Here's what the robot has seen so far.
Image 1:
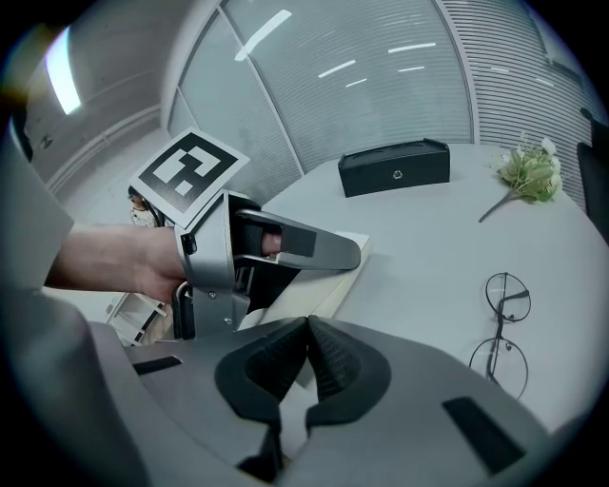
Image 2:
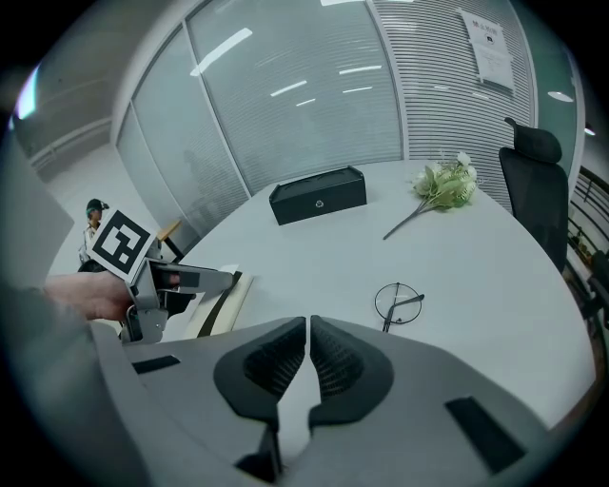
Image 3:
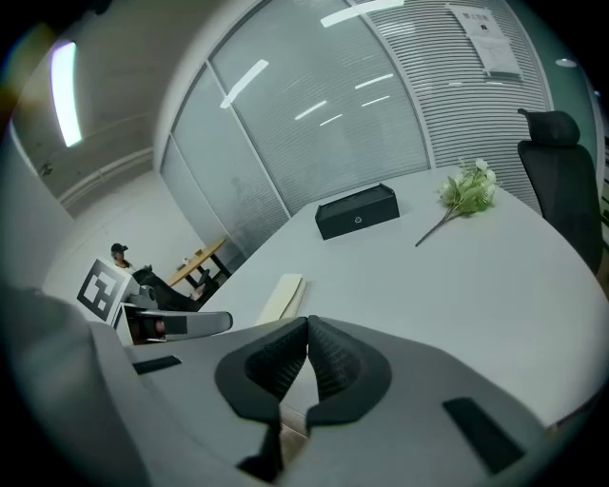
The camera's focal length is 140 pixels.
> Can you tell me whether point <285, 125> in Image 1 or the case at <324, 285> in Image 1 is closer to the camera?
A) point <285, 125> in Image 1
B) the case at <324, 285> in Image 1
B) the case at <324, 285> in Image 1
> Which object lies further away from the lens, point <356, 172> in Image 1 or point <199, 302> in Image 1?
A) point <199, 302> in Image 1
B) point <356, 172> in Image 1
B) point <356, 172> in Image 1
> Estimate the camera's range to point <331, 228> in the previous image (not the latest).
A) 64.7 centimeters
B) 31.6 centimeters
B) 31.6 centimeters
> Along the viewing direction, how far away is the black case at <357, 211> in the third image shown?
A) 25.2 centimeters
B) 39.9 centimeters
B) 39.9 centimeters
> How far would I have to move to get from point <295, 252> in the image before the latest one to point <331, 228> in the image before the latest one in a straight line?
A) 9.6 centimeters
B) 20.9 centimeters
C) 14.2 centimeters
A) 9.6 centimeters
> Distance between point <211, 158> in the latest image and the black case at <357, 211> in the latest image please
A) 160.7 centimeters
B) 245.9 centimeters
A) 160.7 centimeters
